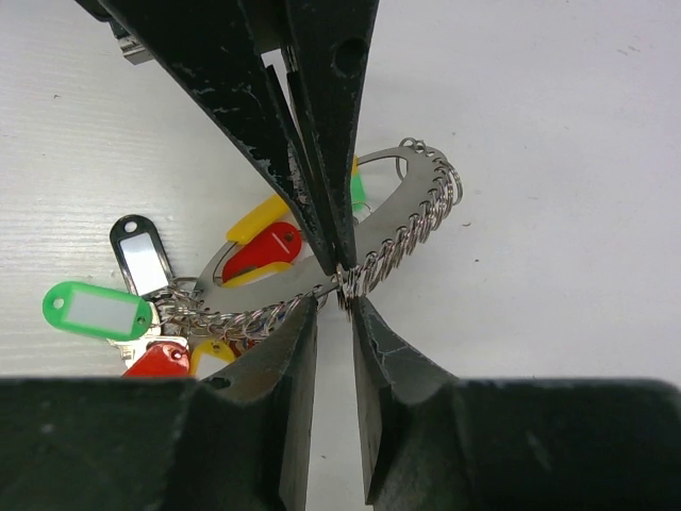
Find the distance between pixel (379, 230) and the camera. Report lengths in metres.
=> 0.163
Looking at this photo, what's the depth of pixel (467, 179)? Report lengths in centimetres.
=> 27.2
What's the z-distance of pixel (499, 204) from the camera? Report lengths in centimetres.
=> 27.4
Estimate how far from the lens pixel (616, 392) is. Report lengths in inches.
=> 1.3
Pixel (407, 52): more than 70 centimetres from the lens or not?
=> No
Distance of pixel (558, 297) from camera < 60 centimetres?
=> Yes
